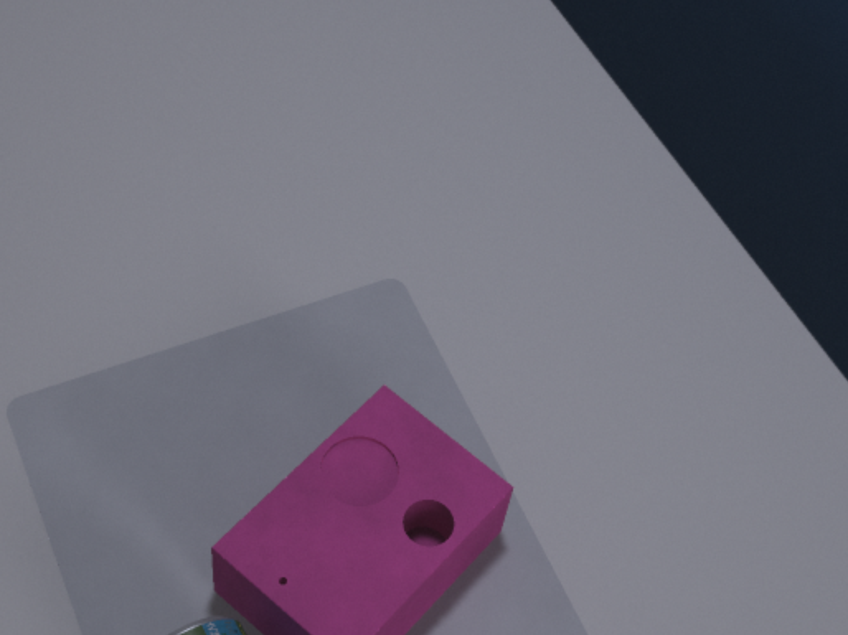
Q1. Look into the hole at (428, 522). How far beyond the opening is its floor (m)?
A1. 0.036

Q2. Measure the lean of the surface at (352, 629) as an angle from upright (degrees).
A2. 90

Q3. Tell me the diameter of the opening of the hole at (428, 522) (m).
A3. 0.030

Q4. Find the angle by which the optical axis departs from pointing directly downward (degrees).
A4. 34

